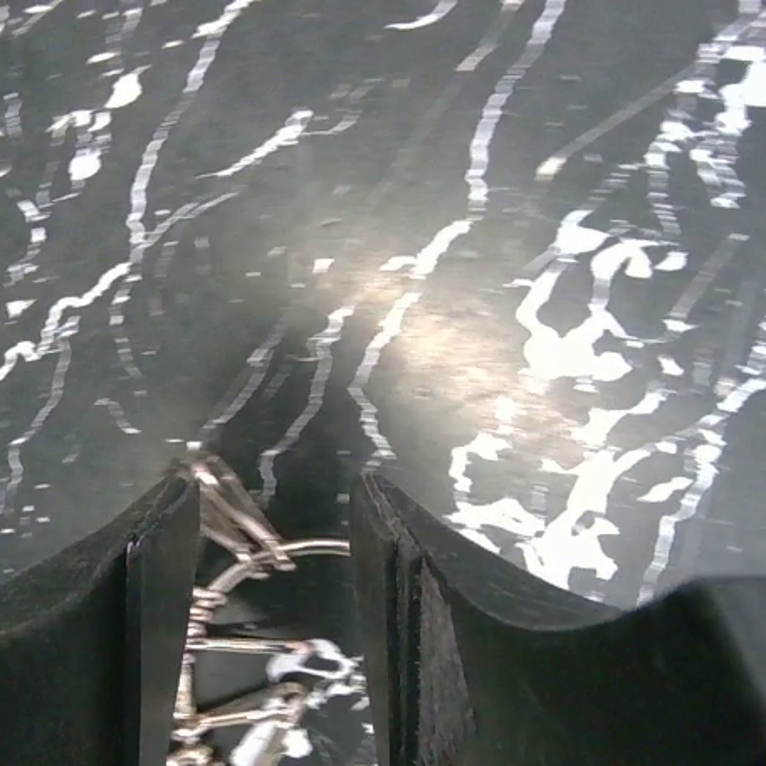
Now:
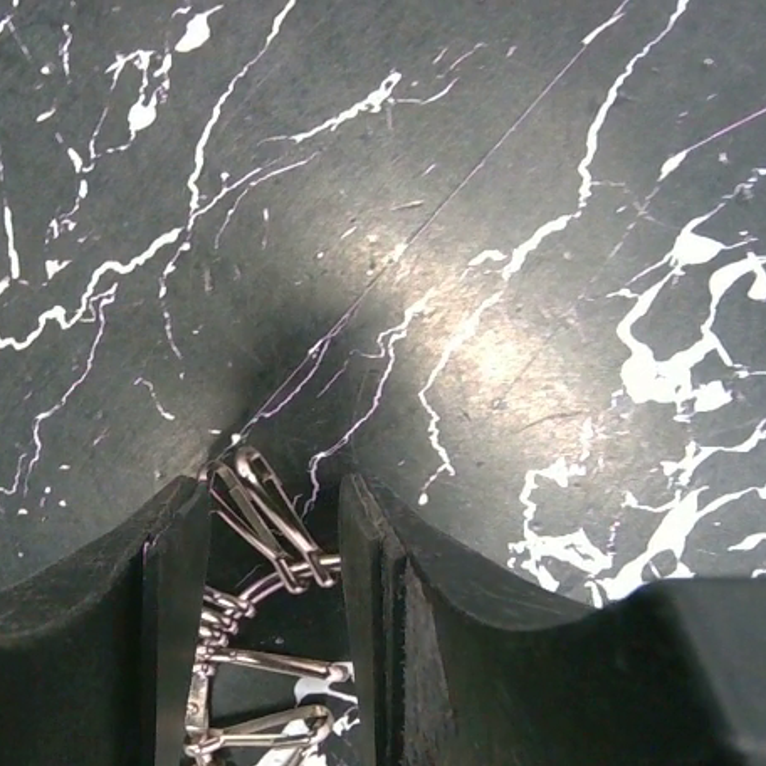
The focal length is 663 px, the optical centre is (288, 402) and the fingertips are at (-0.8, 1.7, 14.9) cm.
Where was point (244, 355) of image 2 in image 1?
[194, 369]
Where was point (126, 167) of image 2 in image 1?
[77, 212]
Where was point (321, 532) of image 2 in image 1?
[278, 522]
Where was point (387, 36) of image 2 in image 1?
[291, 79]
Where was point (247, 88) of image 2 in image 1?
[178, 134]
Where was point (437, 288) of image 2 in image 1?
[359, 293]
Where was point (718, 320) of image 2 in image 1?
[610, 299]
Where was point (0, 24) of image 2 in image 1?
out of view
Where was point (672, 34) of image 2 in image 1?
[543, 58]
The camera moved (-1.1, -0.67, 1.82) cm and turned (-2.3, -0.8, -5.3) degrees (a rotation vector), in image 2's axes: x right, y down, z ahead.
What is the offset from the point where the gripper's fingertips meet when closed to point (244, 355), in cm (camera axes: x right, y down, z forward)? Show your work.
Same point in image 1: (194, 369)
Lens distortion: small
Corrected for the turn = (194, 369) rotated by (2.3, 0.8, 5.3) degrees = (208, 334)
Disparity in x = 208 - 244 = -36 px
Pixels from centre = 208 - 288 = -80 px
Depth = (focal length * move right - pixels from centre * move ahead) / disparity = (663 * (-1.1) - (-80) * 1.82) / (-36) = (-729.3 - (-145.6)) / (-36) = -583.7 / (-36) = 16.2 cm
Right of the camera = (x - centre x) * depth / focal length = (244 - 288) * 16.2 / 663 = -1.1 cm
Down from the camera = (y - centre y) * depth / focal length = (355 - 402) * 16.2 / 663 = -1.1 cm
Offset = (right, down, depth) - fingertips = (-1.1, -1.1, 16.2) - (-0.8, 1.7, 14.9) = (-0.3, -2.8, 1.3) cm
Is that point where the fingertips would close? no
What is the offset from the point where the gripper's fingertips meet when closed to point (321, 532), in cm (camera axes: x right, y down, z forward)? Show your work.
Same point in image 1: (278, 522)
Lens distortion: small
Corrected for the turn = (278, 522) rotated by (2.3, 0.8, 5.3) degrees = (278, 494)
Disparity in x = 278 - 321 = -43 px
Pixels from centre = 278 - 288 = -10 px
Depth = (focal length * move right - pixels from centre * move ahead) / disparity = (663 * (-1.1) - (-10) * 1.82) / (-43) = (-729.3 - (-18.2)) / (-43) = -711.1 / (-43) = 16.5 cm
Right of the camera = (x - centre x) * depth / focal length = (321 - 288) * 16.5 / 663 = 0.8 cm
Down from the camera = (y - centre y) * depth / focal length = (532 - 402) * 16.5 / 663 = 3.2 cm
Offset = (right, down, depth) - fingertips = (0.8, 3.2, 16.5) - (-0.8, 1.7, 14.9) = (1.6, 1.5, 1.6) cm
Is that point where the fingertips would close? no
